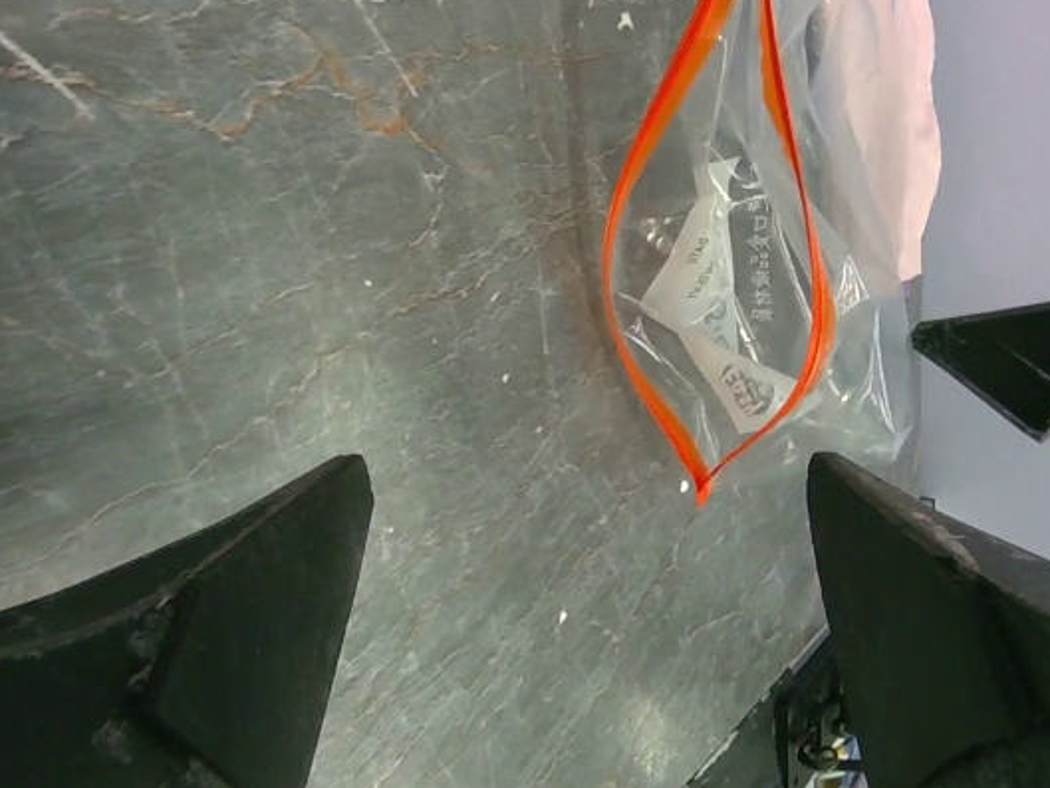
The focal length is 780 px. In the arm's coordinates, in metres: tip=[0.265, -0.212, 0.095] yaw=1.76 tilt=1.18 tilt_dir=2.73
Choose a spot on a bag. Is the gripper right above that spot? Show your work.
Bag: pixel (713, 328)
Spot straight below the gripper: (315, 441)
Offset right in the picture ≈ 0.165 m
Offset up in the picture ≈ 0.033 m
Picture right, in the arm's axes = (cos(yaw), sin(yaw)) = (cos(1.76), sin(1.76)) = (-0.188, 0.982)
Picture up, in the arm's axes = (-sin(yaw), cos(yaw)) = (-0.982, -0.188)
Move = offset right · picture right + offset up · picture up = 0.165 · (-0.188, 0.982) + 0.033 · (-0.982, -0.188) = (-0.063, 0.156) m
Target = tip + move = (0.265, -0.212) + (-0.063, 0.156) = (0.202, -0.056) m
Distance to move = √((-0.063)² + 0.156²) = 0.168 m
Lined up (within 0.02 m)? 0.168 ≥ 0.02, so no
